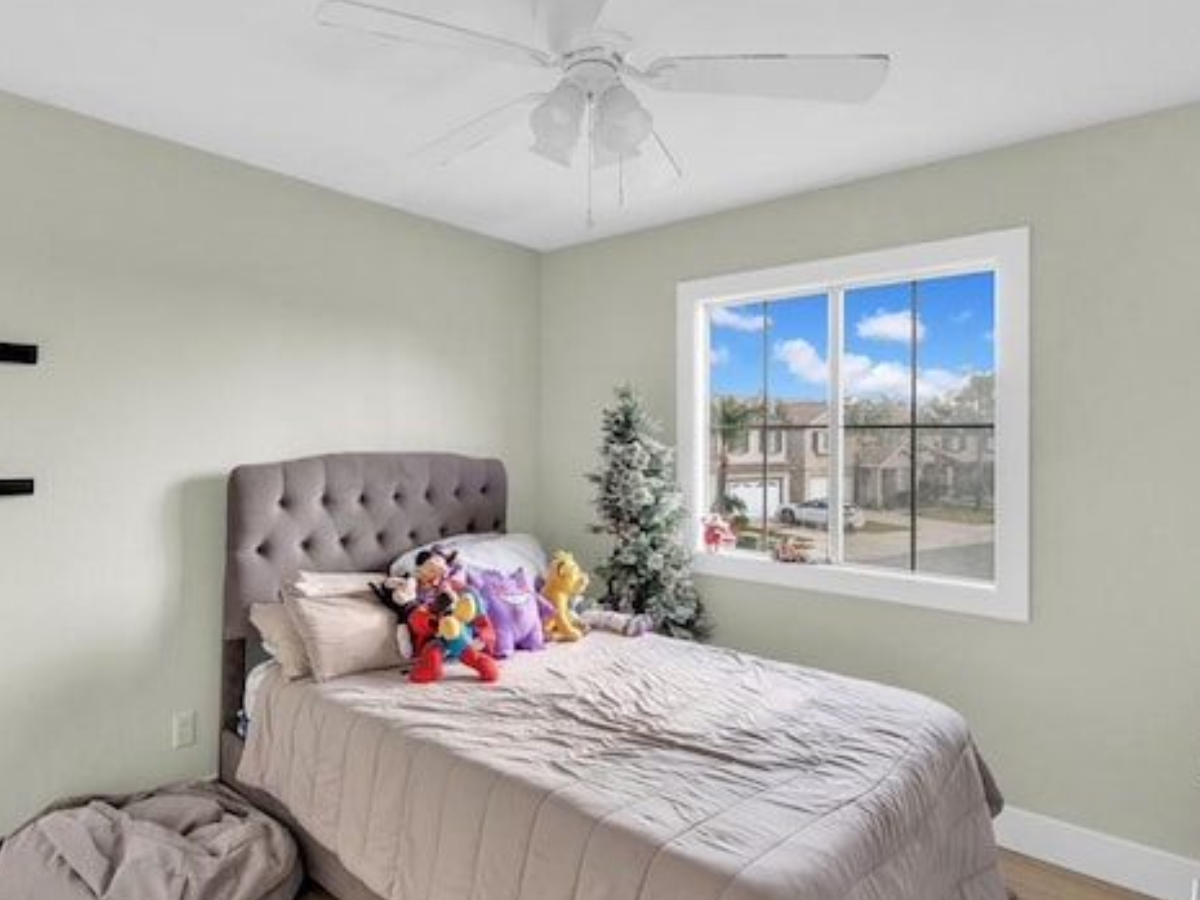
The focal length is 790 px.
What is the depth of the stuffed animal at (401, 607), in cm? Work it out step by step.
Edges: (374, 580), (409, 658)
Physical size: about 30.9 cm
Size in pixels = sqrt((409 - 374)^2 + (658 - 580)^2) = 85 px
Depth = focal length * physical size / size in pixels = 790 * 30.9 / 85 = 287.2 cm
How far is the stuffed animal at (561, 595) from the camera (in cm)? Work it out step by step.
Edges: (566, 550), (558, 641)
Physical size: about 37.8 cm
Size in pixels = sqrt((566 - 558)^2 + (641 - 550)^2) = 91 px
Depth = focal length * physical size / size in pixels = 790 * 37.8 / 91 = 328.2 cm
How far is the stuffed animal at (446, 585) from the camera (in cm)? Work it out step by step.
Edges: (413, 603), (482, 604)
Physical size: about 25.4 cm
Size in pixels = sqrt((482 - 413)^2 + (604 - 603)^2) = 69 px
Depth = focal length * physical size / size in pixels = 790 * 25.4 / 69 = 290.8 cm
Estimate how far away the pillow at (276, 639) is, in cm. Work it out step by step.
Edges: (262, 602), (299, 678)
Physical size: about 29.8 cm
Size in pixels = sqrt((299 - 262)^2 + (678 - 602)^2) = 85 px
Depth = focal length * physical size / size in pixels = 790 * 29.8 / 85 = 277.0 cm
